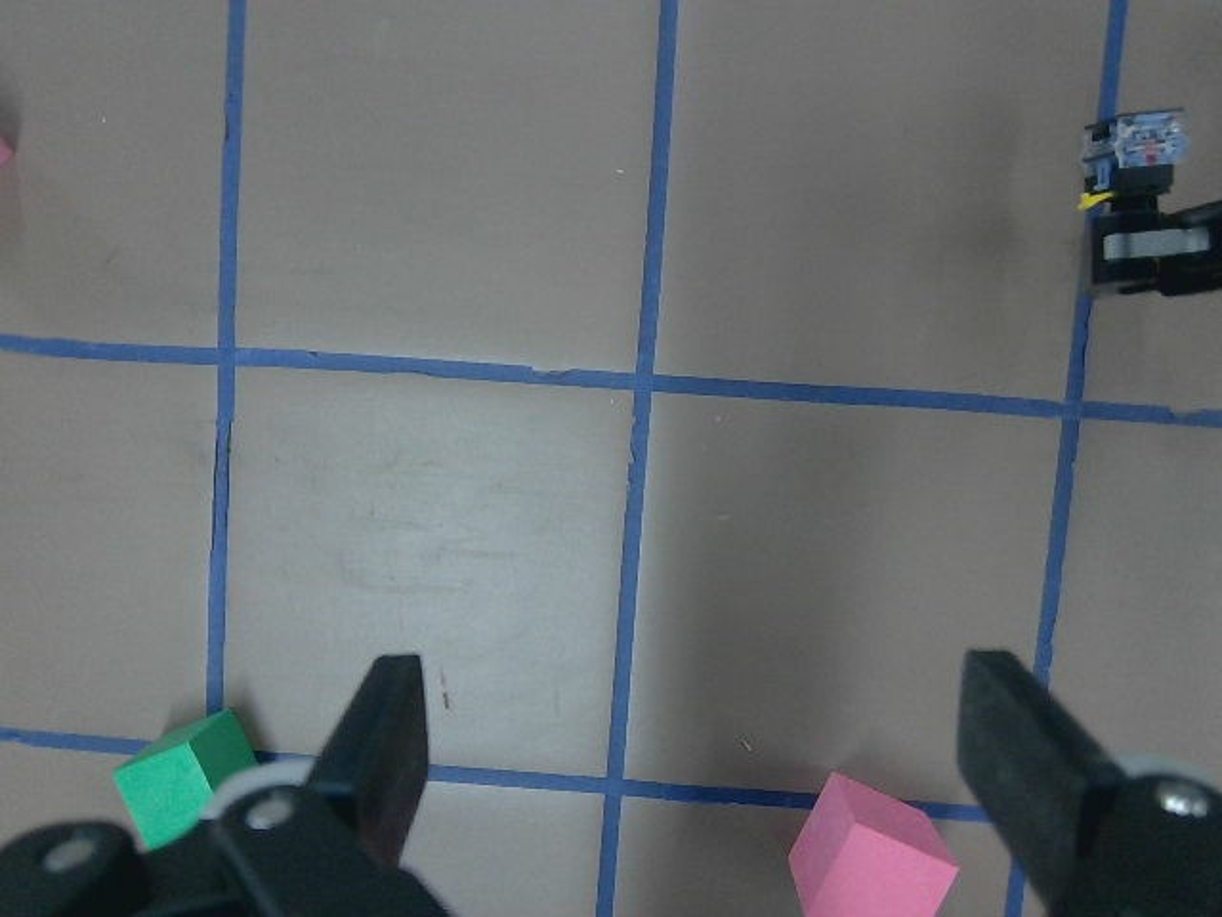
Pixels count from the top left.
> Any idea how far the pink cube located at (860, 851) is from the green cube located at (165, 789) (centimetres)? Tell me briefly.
roughly 37.4 cm
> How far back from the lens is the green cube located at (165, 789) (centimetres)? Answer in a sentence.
That's 48.6 cm.
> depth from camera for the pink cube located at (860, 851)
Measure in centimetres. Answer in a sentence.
Its depth is about 46.0 cm.
